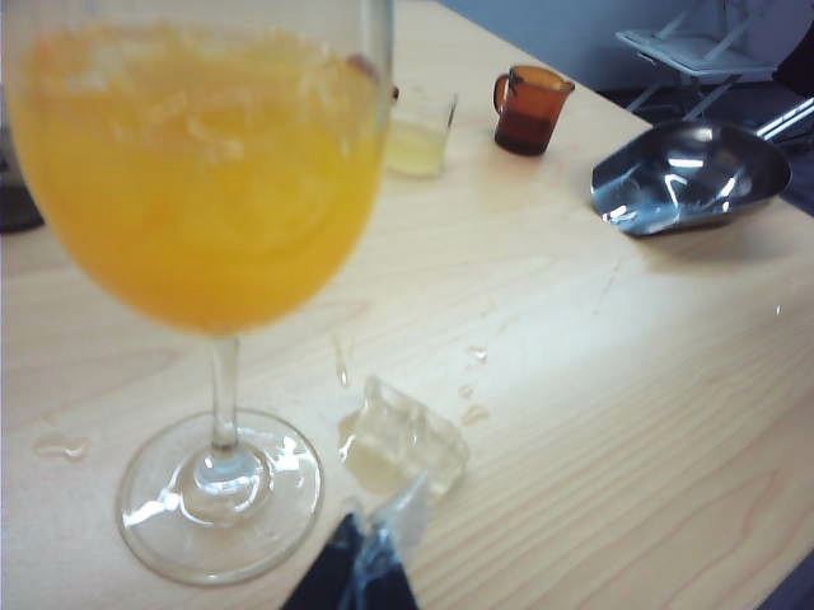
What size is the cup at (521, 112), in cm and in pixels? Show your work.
True size ≈ 8.1 cm
Opposite edges: (505, 147), (543, 68)
Size in pixels = √((543 - 505)² + (147 - 68)²) = 88 px
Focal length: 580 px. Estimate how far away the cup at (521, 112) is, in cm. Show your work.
Depth = focal length × true size / size in pixels = 580 × 8.1 / 88 = 53.4 cm
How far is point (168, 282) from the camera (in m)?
0.115
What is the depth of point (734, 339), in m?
0.372
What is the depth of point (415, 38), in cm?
72.6
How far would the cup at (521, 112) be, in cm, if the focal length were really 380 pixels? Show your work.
Depth = focal length × true size / size in pixels = 380 × 8.1 / 88 = 35.0 cm
